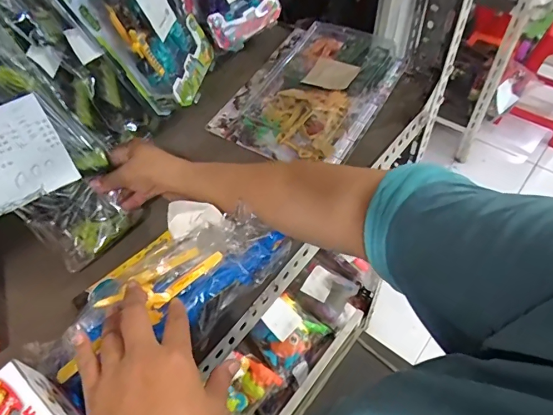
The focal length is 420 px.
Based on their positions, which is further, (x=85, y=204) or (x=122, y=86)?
(x=122, y=86)

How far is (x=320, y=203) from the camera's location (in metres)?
0.372

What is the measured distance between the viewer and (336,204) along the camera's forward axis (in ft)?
1.212

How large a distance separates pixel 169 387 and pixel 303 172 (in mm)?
204

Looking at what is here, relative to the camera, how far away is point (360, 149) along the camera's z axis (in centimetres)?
58.4

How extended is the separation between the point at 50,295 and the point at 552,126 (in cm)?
201.1

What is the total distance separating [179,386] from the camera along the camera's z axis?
0.913 ft

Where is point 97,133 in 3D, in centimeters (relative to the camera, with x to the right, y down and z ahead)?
(-23.8, -9.8, 55.3)

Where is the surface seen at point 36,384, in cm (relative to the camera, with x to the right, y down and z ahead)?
(-16.8, 12.4, 29.1)

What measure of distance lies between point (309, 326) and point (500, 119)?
4.385 ft

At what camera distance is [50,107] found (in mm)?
436

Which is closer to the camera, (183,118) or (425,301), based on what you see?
(425,301)

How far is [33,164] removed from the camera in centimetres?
43.4

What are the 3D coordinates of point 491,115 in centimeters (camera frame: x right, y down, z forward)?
(83.8, -35.9, 161.8)

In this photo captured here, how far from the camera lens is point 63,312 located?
1.548 feet

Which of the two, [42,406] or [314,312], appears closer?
[42,406]

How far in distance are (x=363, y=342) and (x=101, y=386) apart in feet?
3.016

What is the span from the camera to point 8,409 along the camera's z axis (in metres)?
0.275

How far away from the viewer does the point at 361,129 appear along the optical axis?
618 millimetres

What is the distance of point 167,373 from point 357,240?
19.5 centimetres

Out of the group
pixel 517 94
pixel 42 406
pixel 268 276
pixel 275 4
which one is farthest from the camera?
pixel 517 94

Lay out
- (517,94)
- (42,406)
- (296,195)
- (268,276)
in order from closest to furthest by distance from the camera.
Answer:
1. (42,406)
2. (296,195)
3. (268,276)
4. (517,94)

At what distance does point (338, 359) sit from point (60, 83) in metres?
0.890
